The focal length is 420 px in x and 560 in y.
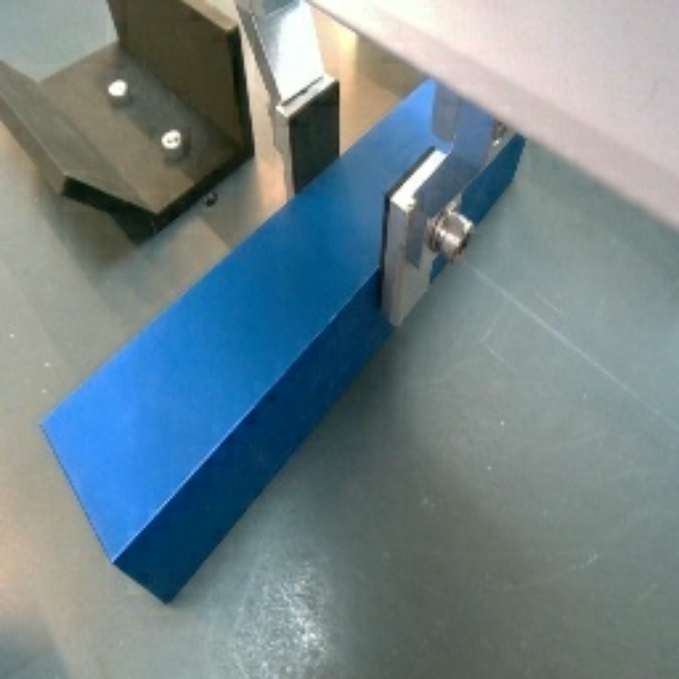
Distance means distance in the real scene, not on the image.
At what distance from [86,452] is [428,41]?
109mm

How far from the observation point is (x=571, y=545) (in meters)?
0.13

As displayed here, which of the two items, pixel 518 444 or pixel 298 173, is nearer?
pixel 518 444

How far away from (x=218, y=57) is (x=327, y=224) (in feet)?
0.28

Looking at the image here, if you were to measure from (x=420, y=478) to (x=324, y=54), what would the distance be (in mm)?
206

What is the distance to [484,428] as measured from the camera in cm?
14.3

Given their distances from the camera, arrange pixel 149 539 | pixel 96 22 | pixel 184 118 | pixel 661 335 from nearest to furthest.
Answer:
pixel 149 539 < pixel 661 335 < pixel 184 118 < pixel 96 22

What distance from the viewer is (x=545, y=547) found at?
12.6 centimetres

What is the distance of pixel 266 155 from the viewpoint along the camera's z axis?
20.9cm

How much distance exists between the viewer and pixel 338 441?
0.14 meters

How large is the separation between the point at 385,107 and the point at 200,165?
4.08 inches

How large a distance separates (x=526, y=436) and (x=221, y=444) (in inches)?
4.00

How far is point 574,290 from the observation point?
170 mm

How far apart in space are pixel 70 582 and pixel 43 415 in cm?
4.8

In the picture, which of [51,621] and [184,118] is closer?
[51,621]

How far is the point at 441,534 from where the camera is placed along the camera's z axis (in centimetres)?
12.8

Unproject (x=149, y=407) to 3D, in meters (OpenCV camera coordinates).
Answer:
(-0.051, 0.014, 0.115)

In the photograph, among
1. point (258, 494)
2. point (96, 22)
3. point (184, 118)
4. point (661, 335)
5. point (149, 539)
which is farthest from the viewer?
point (96, 22)

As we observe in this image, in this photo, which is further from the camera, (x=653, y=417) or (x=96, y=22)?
(x=96, y=22)

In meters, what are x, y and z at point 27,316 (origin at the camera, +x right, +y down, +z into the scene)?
(-0.122, -0.007, 0.164)

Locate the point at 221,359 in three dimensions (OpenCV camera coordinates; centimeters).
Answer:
(-3.3, 0.4, 12.2)

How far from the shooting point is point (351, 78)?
0.24 m

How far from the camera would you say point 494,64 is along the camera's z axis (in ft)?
0.21
